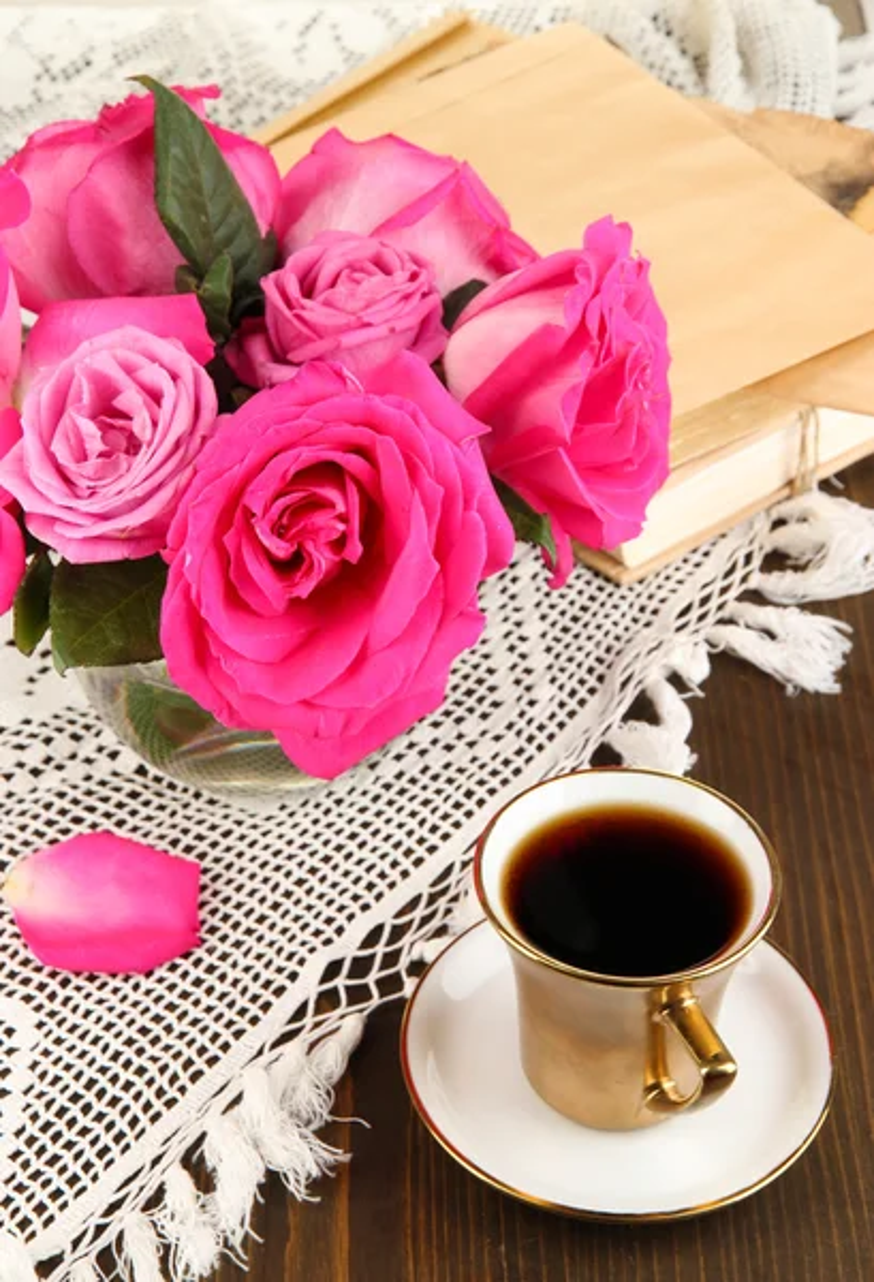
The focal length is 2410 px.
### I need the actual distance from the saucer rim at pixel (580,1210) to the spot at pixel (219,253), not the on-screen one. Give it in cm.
around 28.2 cm

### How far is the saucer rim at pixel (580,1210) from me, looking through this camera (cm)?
around 64.1 cm

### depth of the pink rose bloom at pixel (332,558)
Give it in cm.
around 61.2 cm

